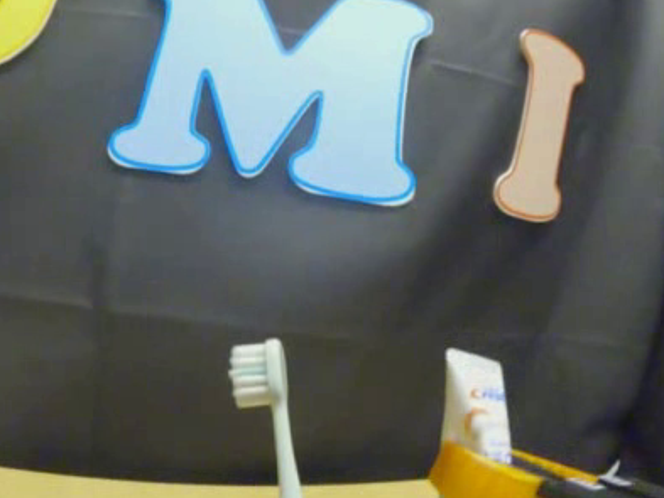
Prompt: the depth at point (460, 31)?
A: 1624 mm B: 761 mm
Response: B

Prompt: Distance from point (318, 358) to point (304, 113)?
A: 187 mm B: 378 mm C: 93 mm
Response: B

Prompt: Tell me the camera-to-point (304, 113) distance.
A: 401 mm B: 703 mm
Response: B

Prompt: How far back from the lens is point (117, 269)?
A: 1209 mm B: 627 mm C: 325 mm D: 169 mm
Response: B

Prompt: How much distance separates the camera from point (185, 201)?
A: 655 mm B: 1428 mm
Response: A

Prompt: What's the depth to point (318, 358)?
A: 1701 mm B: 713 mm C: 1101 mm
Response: B

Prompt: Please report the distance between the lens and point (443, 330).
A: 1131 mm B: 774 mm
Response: B

